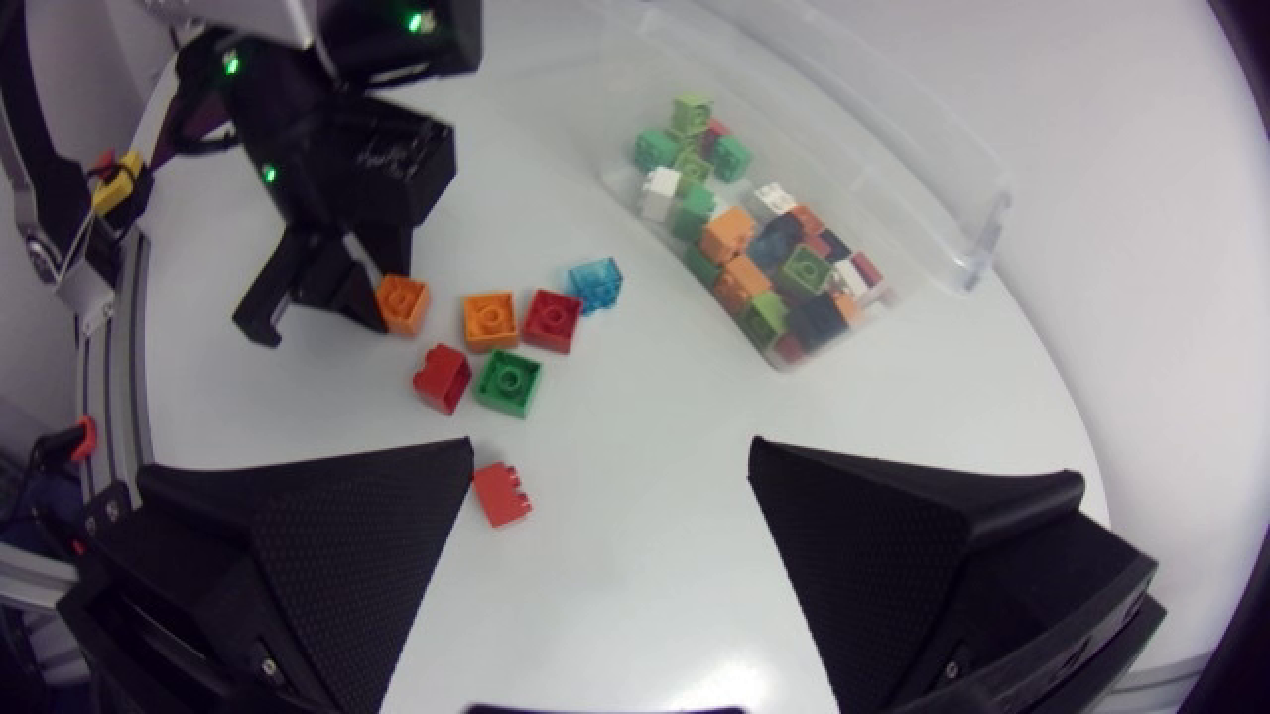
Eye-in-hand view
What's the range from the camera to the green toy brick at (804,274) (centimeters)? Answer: roughly 23.9 cm
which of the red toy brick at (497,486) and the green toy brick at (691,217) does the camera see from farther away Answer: the green toy brick
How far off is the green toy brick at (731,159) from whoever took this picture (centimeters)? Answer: roughly 23.4 cm
